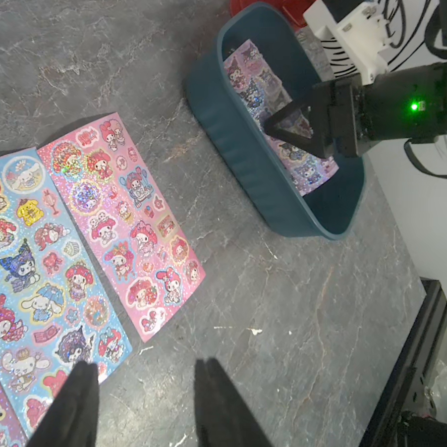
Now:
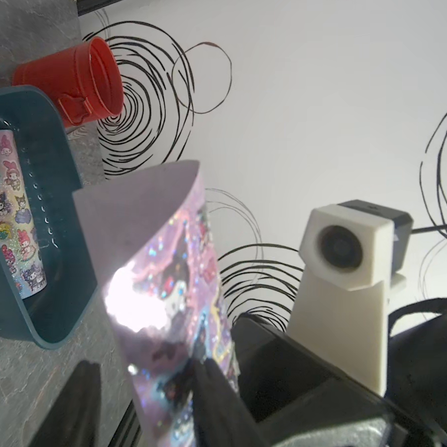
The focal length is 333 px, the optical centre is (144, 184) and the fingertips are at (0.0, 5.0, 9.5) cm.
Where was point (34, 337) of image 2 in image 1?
[319, 229]
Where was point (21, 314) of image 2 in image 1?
[303, 208]
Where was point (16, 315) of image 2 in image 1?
[297, 211]
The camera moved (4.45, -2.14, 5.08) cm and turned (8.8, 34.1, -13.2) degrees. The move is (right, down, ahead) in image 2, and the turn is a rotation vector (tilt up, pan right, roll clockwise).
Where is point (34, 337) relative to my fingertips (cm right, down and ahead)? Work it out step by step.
In image 1: (319, 229)
Lens distortion: small
With the camera's turn undone = (319, 229) rotated by (-8.8, -34.1, 13.2) degrees = (91, 290)
Disparity in x = 91 − 34 = 57 px
Pixels from centre = 91 − 144 = -53 px
Depth = (focal length × move right − pixels from centre × move ahead) / disparity = (333 × 4.45 − (-53) × 5.08) / 57 = (1481.85 − (-269.24)) / 57 = 1751.09 / 57 = 30.7 cm
Right of the camera ≈ -10.1 cm
Down from the camera ≈ 13.2 cm
From the fingertips = (right, down, depth) − fingertips = (-10.1, 13.2, 30.7) − (0.0, 5.0, 9.5) = (-10.1, 8.2, 21.2) cm
Would the fingertips close on that exact spot? no
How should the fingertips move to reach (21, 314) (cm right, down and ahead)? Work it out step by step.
In image 1: (303, 208)
Lens distortion: small
With the camera's turn undone = (303, 208) rotated by (-8.8, -34.1, 13.2) degrees = (81, 269)
Disparity in x = 81 − 21 = 60 px
Pixels from centre = 81 − 144 = -63 px
Depth = (focal length × move right − pixels from centre × move ahead) / disparity = (333 × 4.45 − (-63) × 5.08) / 60 = (1481.85 − (-320.04)) / 60 = 1801.89 / 60 = 30.0 cm
Right of the camera ≈ -11.1 cm
Down from the camera ≈ 10.9 cm
From the fingertips = (right, down, depth) − fingertips = (-11.1, 10.9, 30.0) − (0.0, 5.0, 9.5) = (-11.1, 5.9, 20.5) cm
Would the fingertips close on that exact spot? no
